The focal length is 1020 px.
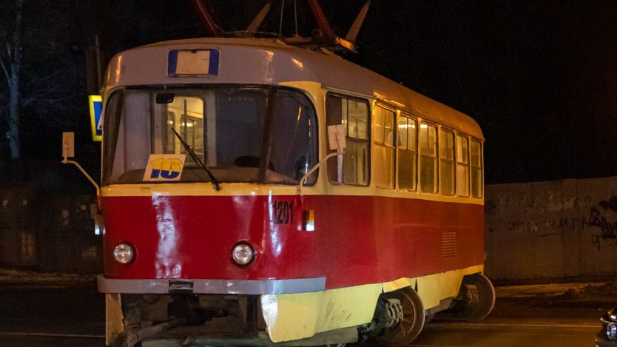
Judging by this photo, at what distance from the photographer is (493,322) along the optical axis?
50.2ft

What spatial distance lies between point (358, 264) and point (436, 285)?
9.34 feet

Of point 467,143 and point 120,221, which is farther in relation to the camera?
point 467,143

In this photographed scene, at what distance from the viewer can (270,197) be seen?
32.2 ft

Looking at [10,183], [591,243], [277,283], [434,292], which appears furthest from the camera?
[10,183]

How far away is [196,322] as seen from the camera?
10.4m

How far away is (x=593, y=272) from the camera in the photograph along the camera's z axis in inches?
881

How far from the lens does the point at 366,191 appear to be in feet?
36.1

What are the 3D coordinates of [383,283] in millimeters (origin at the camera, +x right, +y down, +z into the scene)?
(842, 1236, 11418)

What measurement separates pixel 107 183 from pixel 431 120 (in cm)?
492

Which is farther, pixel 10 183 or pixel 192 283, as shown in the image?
pixel 10 183

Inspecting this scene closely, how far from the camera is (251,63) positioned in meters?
10.1

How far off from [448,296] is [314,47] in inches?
172

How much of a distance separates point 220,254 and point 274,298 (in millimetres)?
684

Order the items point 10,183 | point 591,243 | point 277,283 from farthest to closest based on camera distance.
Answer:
point 10,183
point 591,243
point 277,283

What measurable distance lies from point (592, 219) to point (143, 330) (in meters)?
14.5

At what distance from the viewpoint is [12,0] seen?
37.5 meters

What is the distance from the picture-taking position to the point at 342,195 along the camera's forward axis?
34.4ft

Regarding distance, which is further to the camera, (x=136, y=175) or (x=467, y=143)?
(x=467, y=143)

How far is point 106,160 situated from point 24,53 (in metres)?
30.3

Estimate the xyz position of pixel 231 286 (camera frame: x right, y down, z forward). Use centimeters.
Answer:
(-74, 108, 976)

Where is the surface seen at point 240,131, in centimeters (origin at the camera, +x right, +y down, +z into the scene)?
(-67, -41, 1002)

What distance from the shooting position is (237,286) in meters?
9.75
